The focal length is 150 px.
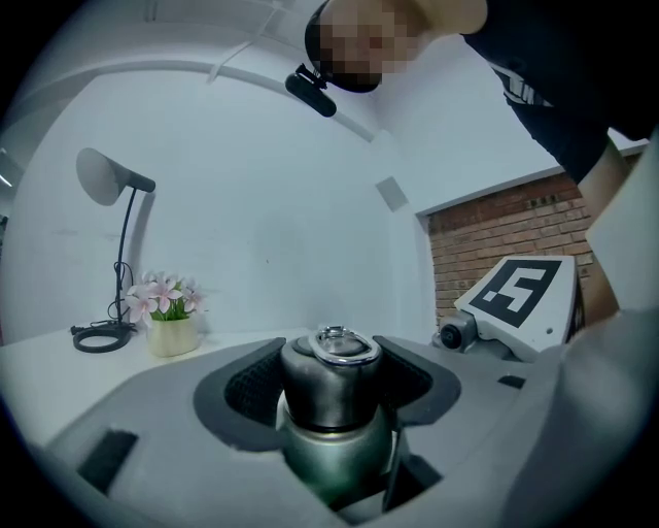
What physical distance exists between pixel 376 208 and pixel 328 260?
0.54 metres

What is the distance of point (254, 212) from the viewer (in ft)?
1.78

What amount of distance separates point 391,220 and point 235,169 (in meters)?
0.99

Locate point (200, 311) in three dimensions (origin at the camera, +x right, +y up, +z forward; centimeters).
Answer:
(-29.0, -10.6, 28.1)

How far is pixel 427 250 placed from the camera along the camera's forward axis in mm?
995

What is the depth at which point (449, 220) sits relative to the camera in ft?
2.95

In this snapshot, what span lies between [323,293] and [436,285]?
83.6 centimetres

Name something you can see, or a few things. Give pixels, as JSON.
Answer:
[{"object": "desk lamp", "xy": [104, 174]}]

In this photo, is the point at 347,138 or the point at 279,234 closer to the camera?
the point at 279,234

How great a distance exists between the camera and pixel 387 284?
0.94 m

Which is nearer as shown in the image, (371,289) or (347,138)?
(371,289)

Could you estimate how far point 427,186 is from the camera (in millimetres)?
879

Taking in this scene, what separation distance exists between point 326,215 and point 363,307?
51.2 centimetres

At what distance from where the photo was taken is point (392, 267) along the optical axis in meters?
0.99

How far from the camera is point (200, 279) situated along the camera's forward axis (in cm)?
41.3

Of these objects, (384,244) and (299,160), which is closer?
(299,160)

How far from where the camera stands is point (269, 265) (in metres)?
0.55

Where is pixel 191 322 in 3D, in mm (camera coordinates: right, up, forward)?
(-327, -136, 281)
